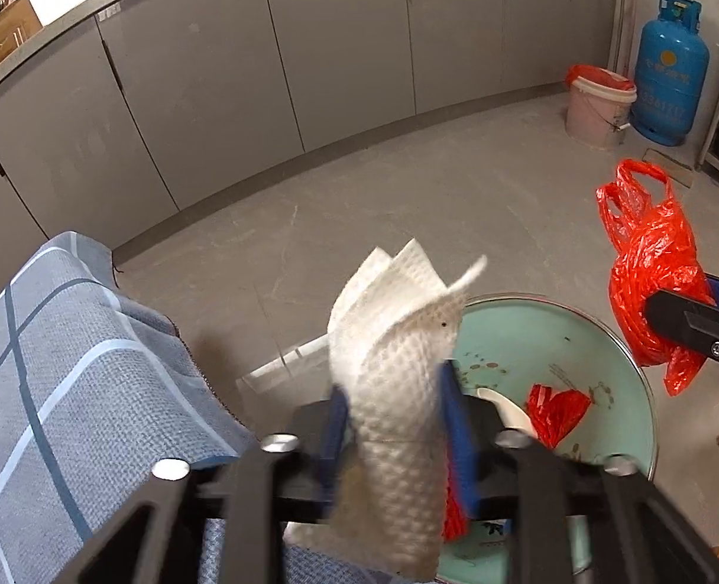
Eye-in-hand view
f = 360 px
### Out of the spot at (171, 236) and the spot at (268, 295), which one is the farther away?
spot at (171, 236)

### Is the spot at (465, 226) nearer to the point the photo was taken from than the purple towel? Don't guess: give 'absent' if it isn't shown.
absent

### Find a white paper towel. Give the pixel, then the depth in inches. Don't guess: give 'absent' if it isn't shown.
(396, 344), 4 inches

